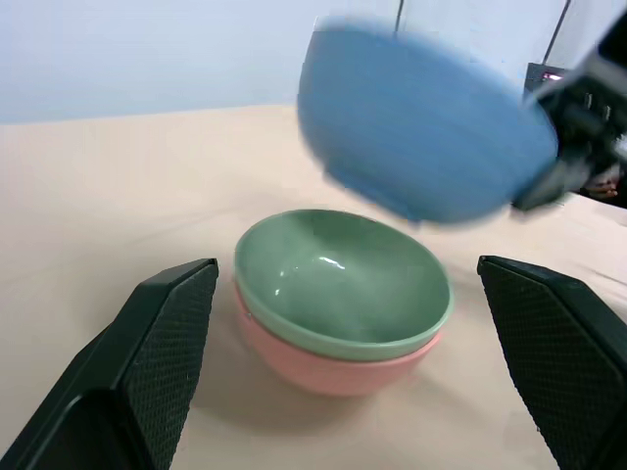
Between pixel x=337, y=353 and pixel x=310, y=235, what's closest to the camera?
pixel x=337, y=353
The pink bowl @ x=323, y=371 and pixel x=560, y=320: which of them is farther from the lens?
the pink bowl @ x=323, y=371
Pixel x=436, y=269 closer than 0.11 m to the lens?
no
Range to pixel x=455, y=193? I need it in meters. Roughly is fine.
approximately 0.17 m
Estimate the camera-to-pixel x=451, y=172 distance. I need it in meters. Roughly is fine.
approximately 0.16 m
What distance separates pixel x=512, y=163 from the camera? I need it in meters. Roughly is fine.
approximately 0.16 m
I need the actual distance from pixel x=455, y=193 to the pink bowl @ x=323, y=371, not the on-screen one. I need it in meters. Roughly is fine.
approximately 0.10 m
